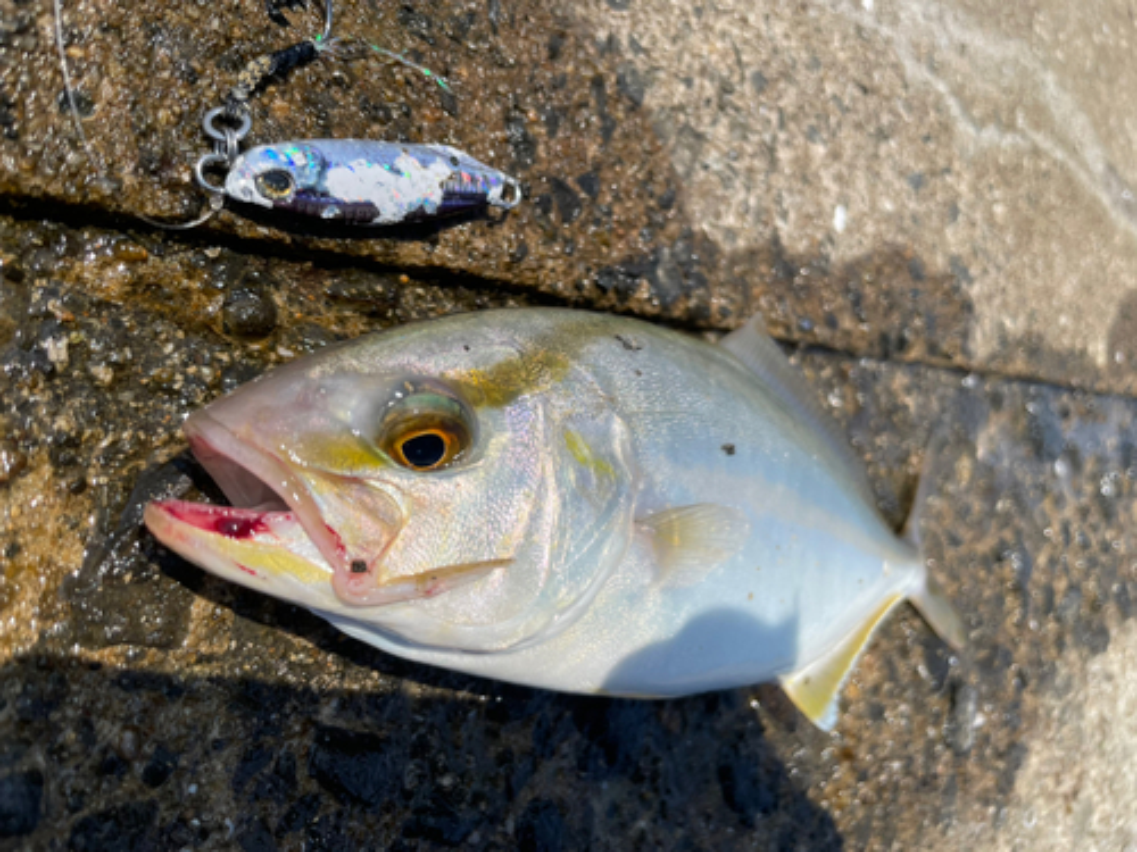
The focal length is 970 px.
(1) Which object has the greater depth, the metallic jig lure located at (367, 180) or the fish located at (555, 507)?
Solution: metallic jig lure
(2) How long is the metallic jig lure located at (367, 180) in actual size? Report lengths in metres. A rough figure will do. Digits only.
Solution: 0.07
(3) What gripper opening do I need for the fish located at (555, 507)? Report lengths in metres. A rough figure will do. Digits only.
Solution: 0.08
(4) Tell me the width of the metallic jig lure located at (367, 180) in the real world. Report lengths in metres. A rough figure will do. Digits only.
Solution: 0.02
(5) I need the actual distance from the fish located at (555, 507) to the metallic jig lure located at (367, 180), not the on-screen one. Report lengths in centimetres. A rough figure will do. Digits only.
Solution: 9
